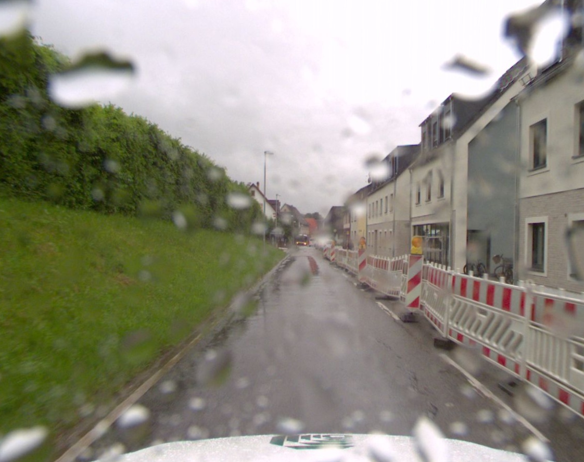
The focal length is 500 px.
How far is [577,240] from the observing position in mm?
12273

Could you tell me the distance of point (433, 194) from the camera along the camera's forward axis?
86.4ft

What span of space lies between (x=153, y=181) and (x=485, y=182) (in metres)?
14.4

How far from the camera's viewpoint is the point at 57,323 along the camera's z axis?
590 centimetres

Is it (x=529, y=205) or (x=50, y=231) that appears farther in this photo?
(x=529, y=205)

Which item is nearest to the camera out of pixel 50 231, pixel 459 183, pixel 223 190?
pixel 50 231

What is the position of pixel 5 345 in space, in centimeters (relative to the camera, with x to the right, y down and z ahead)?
(-267, 106, 476)

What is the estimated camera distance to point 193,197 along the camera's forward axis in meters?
26.1

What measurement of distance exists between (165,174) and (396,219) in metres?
20.3

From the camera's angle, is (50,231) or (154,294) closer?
(50,231)

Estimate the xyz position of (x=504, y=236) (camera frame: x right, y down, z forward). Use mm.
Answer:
(9590, 243, 22493)

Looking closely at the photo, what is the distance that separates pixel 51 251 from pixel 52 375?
12.5ft

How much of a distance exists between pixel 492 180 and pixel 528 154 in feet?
25.9

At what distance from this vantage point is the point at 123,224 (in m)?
13.7

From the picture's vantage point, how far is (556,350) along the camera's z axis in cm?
441

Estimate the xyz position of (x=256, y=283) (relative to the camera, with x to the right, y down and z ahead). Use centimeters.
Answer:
(-143, 214, 2088)

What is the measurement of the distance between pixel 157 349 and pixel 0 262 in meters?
2.25

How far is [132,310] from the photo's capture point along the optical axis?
7.82 m

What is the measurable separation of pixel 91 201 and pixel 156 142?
5.10m

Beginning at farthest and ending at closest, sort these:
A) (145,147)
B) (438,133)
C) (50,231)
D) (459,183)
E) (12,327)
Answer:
(438,133), (459,183), (145,147), (50,231), (12,327)

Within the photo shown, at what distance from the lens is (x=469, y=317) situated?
21.2 ft

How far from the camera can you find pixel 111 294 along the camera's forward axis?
773 cm

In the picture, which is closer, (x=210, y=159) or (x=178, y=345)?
(x=178, y=345)
